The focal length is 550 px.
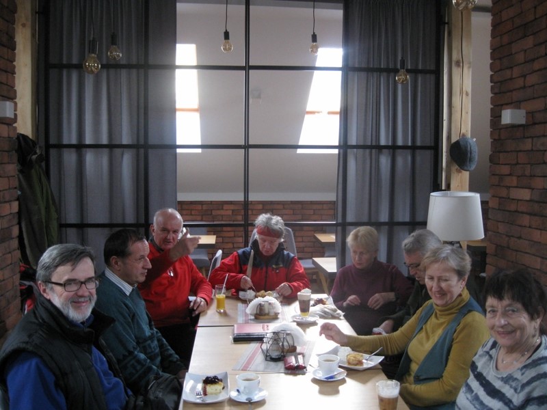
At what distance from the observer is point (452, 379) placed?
201cm

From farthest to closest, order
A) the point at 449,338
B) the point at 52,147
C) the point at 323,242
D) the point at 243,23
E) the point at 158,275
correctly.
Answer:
the point at 323,242 → the point at 243,23 → the point at 52,147 → the point at 158,275 → the point at 449,338

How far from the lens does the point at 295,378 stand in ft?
6.68

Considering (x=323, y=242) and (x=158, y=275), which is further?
(x=323, y=242)

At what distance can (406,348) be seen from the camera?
237 centimetres

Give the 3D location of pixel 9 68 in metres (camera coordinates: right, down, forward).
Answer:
(-1.55, -0.80, 3.21)

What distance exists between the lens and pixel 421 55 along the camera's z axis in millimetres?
4340

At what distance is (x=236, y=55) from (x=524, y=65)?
267cm

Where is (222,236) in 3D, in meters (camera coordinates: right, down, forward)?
(-0.63, 0.39, 6.80)

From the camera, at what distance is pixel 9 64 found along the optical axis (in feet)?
10.6

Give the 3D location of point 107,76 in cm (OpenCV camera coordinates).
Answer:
(-125, -96, 411)

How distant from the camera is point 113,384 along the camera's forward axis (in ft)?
6.49

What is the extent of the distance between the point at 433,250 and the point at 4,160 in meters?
2.43

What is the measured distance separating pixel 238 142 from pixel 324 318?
3716mm

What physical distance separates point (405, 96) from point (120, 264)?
280 cm

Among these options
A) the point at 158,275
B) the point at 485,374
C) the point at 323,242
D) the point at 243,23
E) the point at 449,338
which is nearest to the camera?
the point at 485,374

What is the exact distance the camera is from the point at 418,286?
302 centimetres

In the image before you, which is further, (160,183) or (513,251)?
(160,183)

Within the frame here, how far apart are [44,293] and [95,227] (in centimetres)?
244

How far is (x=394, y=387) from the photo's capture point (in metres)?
1.75

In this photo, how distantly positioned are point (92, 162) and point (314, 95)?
2.92 m

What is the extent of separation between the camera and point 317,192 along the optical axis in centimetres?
698

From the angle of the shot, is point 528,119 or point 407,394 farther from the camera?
point 528,119
